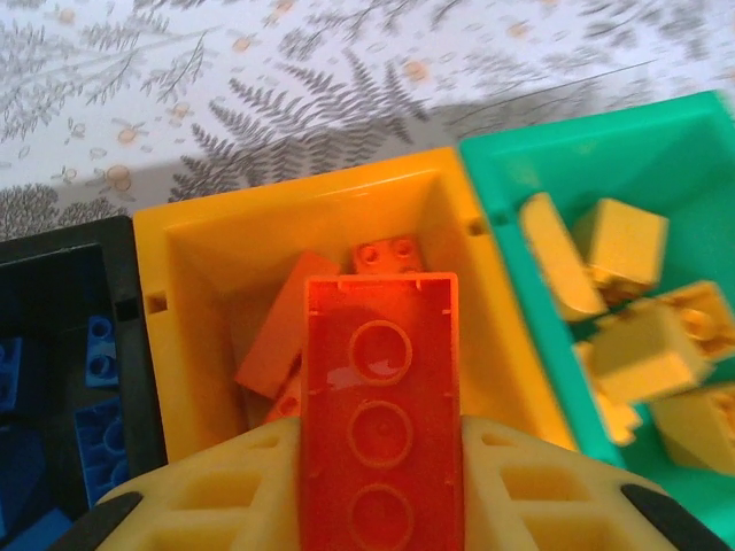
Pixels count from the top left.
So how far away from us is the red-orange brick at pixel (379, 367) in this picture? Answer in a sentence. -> The distance between the lens and the red-orange brick at pixel (379, 367) is 87 millimetres.
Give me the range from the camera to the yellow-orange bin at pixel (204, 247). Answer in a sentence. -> The depth of the yellow-orange bin at pixel (204, 247) is 168 millimetres.
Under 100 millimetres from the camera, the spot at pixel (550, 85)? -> no
